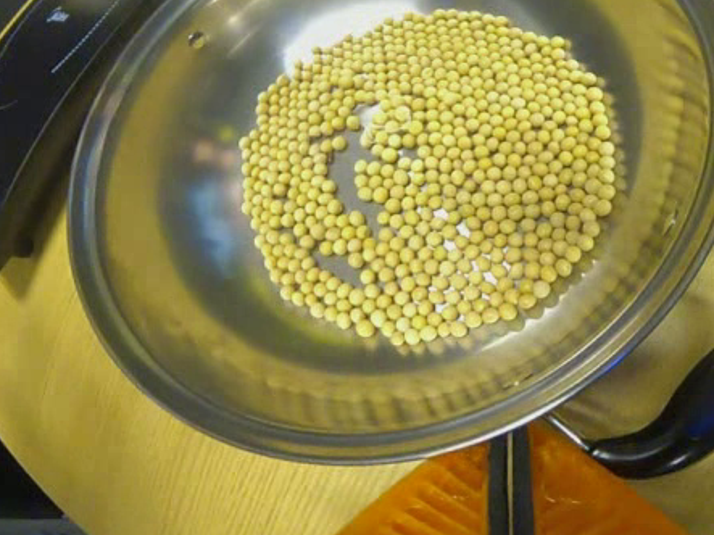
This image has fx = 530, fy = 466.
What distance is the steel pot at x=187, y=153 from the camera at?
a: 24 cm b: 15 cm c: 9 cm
a
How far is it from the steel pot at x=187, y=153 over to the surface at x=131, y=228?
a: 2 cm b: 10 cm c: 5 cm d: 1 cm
c
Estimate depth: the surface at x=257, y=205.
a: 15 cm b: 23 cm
b
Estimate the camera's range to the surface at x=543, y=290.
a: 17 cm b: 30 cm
a
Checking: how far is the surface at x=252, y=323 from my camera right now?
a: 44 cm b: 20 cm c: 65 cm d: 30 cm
b
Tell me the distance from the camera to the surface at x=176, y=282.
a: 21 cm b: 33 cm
a
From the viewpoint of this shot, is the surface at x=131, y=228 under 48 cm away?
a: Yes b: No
a
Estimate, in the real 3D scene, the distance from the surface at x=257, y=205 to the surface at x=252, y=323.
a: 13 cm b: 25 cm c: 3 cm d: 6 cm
d
